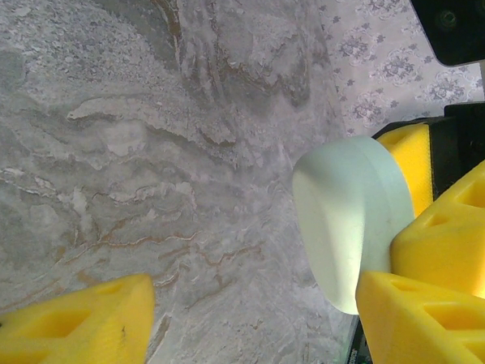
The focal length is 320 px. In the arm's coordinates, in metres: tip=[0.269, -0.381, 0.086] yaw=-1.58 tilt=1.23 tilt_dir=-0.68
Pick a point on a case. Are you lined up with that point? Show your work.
Case: at (352, 218)
Spot straight below the gripper: (105, 290)
Offset right in the image ≈ 0.003 m
Offset up in the image ≈ 0.019 m
Image right, in the arm's axes = (cos(yaw), sin(yaw)) = (cos(-1.58), sin(-1.58)) = (-0.009, -1.000)
Image up, in the arm's axes = (-sin(yaw), cos(yaw)) = (1.000, -0.009)
Move = offset right · image right + offset up · image up = 0.003 · (-0.009, -1.000) + 0.019 · (1.000, -0.009) = (0.019, -0.003) m
New position = tip + move = (0.269, -0.381) + (0.019, -0.003) = (0.288, -0.384) m
Length of the move = √(0.019² + (-0.003)²) = 0.019 m
Lined up (within 0.02 m)? 0.019 < 0.02, so yes
